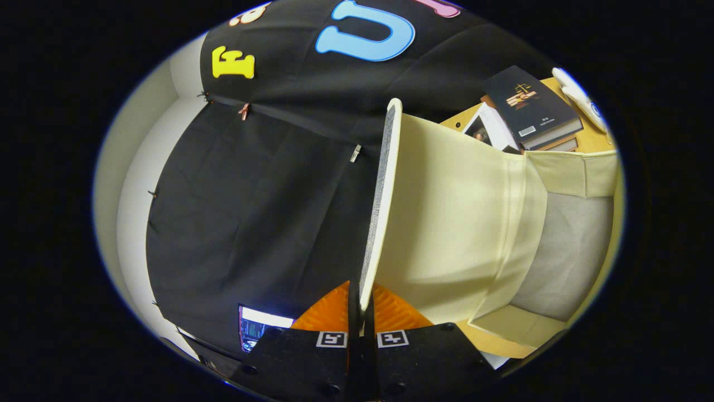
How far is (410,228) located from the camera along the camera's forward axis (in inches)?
5.85

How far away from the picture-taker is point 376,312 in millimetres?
93

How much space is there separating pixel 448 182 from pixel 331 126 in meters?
0.855

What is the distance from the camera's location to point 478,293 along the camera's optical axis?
16.8 cm

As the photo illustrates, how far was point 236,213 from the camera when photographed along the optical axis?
2.251 feet

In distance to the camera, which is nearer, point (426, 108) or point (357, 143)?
point (426, 108)

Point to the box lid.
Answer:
[381, 201]

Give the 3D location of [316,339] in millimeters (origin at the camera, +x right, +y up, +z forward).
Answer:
(-20, -66, 58)

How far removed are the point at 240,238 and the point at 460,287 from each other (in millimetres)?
833

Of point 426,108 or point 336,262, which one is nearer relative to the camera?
point 426,108

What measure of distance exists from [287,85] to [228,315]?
131.1cm

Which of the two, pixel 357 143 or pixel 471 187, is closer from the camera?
pixel 471 187

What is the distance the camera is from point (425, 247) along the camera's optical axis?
0.152m

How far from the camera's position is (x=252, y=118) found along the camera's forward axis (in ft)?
2.406

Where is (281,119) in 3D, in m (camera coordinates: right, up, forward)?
(-0.416, 0.528, 0.781)

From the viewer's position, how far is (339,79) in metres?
0.542

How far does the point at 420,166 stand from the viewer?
148 mm

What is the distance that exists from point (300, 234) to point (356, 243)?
255 millimetres
